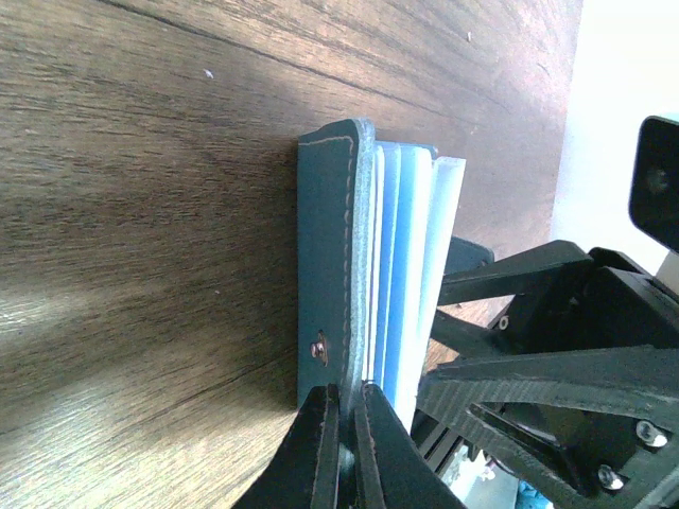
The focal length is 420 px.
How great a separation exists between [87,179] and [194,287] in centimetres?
3.9

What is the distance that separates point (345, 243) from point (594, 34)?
708 mm

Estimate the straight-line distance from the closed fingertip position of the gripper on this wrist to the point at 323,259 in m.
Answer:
0.04

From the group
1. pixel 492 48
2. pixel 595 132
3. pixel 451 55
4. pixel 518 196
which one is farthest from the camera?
pixel 595 132

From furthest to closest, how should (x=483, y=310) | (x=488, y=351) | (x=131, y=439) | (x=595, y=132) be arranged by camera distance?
(x=595, y=132) > (x=483, y=310) > (x=488, y=351) > (x=131, y=439)

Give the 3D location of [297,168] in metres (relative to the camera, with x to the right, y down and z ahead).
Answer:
(-0.016, -0.030, 0.140)

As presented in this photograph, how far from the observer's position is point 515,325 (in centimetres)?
18.6

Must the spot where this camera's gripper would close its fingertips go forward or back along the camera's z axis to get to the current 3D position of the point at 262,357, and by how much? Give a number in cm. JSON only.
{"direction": "forward", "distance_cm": 4.5}

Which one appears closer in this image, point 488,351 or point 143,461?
point 143,461

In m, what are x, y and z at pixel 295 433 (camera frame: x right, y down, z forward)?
(-0.008, 0.029, 0.069)

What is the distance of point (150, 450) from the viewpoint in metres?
0.11

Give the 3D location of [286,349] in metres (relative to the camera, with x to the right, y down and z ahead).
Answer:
(-0.021, 0.033, 0.151)

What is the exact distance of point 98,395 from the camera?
0.313 feet

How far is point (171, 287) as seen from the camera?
0.11 m

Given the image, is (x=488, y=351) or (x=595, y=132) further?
(x=595, y=132)

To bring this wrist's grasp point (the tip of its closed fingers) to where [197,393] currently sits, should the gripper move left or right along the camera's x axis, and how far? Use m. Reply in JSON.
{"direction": "left", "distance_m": 0.043}

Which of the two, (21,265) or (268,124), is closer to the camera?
(21,265)

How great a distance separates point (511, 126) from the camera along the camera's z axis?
36.2cm

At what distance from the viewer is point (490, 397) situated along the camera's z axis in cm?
12.3

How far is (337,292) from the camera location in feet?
0.33

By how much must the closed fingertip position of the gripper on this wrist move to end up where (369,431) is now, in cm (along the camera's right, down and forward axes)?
(0.4, -0.6, -2.6)

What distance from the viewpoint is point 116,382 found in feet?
0.32

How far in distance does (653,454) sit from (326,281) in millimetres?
107

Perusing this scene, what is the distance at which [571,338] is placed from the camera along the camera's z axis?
178mm

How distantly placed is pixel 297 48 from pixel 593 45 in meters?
0.66

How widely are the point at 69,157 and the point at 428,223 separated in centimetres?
7.9

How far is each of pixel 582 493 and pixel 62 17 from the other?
18.4 cm
